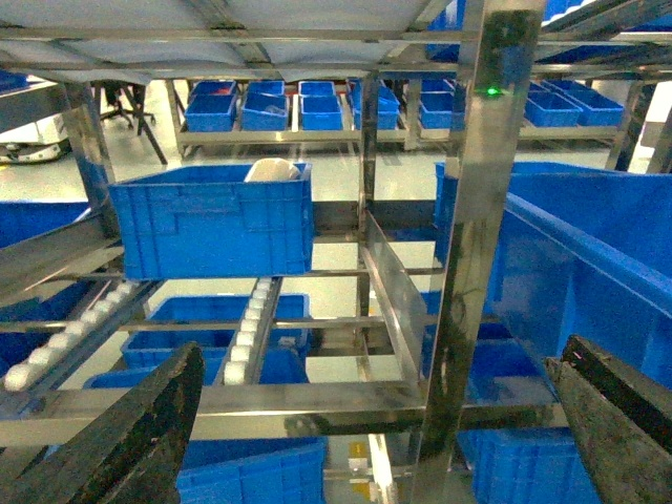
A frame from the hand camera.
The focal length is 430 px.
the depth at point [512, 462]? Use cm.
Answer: 67.6 cm
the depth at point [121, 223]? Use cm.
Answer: 65.8 cm
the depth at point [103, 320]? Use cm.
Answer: 59.9 cm
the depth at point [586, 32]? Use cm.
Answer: 51.1 cm
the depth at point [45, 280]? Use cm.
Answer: 80.4 cm
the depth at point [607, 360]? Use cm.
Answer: 8.5 cm
